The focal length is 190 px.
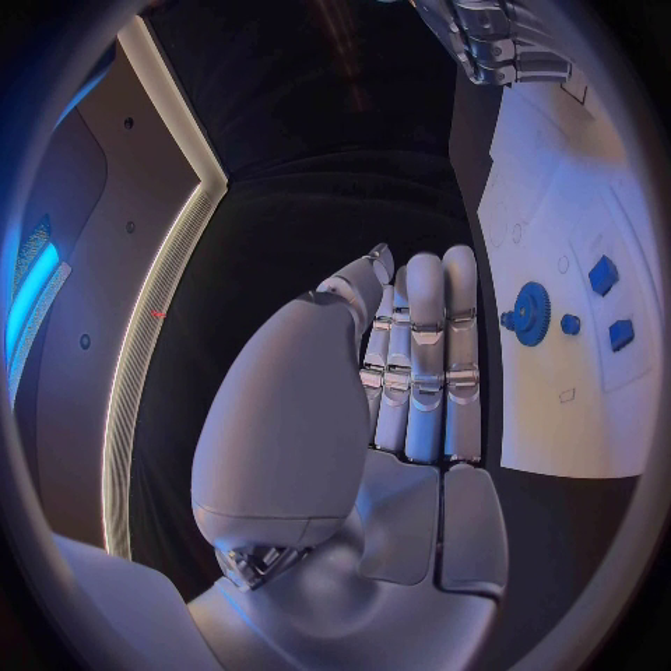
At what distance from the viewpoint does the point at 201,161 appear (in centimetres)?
112.2

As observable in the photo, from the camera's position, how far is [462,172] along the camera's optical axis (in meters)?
0.376

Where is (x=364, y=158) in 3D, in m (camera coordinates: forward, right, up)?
(0.855, 0.142, 0.775)

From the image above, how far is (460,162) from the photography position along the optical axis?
0.382 meters

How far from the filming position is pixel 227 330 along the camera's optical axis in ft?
2.864

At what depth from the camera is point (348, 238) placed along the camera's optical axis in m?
0.762

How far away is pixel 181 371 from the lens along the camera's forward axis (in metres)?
0.918

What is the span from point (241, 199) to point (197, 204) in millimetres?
440

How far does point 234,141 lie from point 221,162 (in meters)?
0.285

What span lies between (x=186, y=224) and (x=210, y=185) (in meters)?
0.361

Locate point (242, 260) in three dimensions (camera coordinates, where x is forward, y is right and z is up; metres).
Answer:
(0.963, -0.543, 0.343)

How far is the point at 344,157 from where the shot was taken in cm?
91.4

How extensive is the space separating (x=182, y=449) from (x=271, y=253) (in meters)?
1.018

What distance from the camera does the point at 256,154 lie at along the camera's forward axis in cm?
112.1

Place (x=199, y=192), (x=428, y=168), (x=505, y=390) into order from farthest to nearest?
1. (x=199, y=192)
2. (x=428, y=168)
3. (x=505, y=390)

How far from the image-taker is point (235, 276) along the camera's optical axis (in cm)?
95.1

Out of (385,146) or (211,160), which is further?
(211,160)

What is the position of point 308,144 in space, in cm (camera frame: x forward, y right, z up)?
(95.2, -18.8, 96.7)

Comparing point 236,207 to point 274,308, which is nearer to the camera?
point 274,308

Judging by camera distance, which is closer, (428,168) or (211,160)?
(428,168)

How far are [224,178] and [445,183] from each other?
1756 mm

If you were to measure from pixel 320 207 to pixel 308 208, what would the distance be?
0.243 ft

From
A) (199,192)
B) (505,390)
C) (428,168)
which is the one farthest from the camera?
(199,192)
